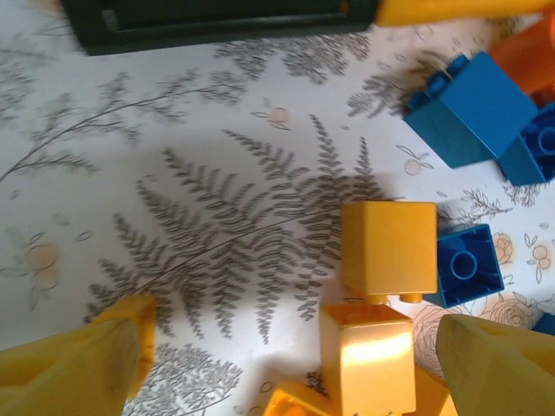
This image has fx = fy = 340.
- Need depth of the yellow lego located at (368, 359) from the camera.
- 0.135m
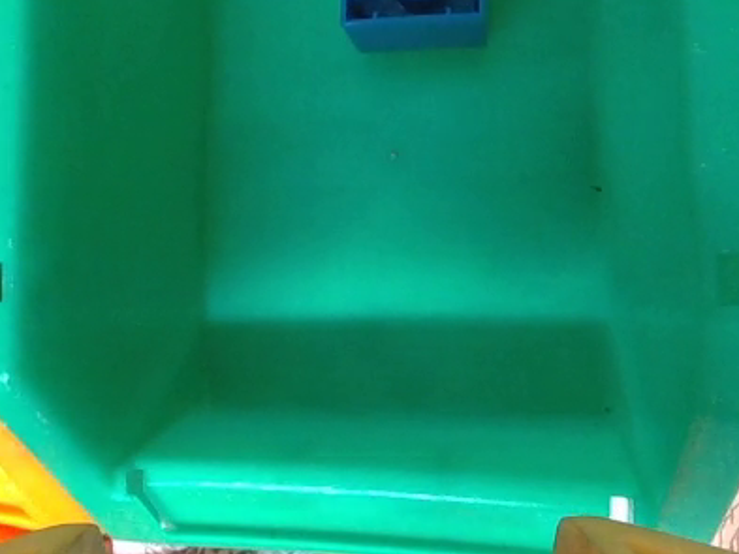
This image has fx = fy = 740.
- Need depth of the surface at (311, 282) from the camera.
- 0.184m
